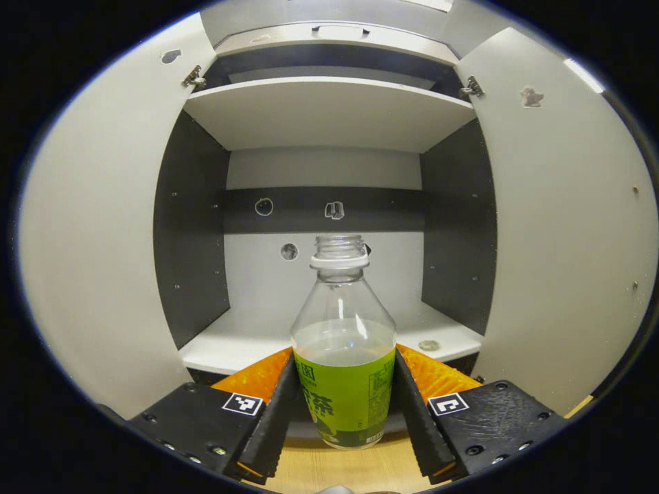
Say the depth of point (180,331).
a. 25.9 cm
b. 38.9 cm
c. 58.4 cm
a.
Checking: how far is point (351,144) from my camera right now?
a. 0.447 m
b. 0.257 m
a.
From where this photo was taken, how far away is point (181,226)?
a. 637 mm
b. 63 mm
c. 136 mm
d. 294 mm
d.
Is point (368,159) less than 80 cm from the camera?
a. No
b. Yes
b.
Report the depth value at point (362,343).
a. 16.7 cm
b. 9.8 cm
b.
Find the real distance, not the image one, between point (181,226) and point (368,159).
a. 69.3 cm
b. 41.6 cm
b.
